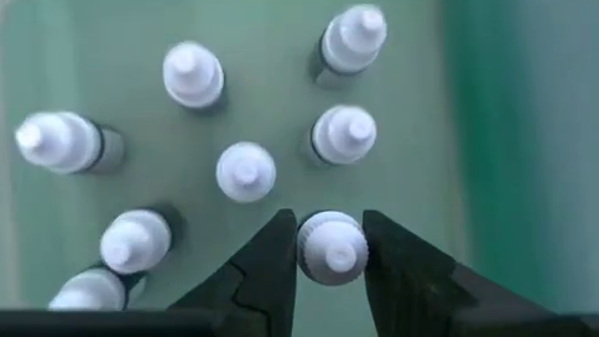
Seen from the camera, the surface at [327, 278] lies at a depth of 92 millimetres.
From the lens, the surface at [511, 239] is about 152 millimetres away.
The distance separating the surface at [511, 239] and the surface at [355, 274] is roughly 89 millimetres.
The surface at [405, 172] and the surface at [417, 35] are 54 millimetres apart.
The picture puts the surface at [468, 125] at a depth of 156 millimetres.
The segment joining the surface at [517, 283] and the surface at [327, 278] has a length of 97 millimetres.
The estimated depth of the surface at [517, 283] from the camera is 152 millimetres.
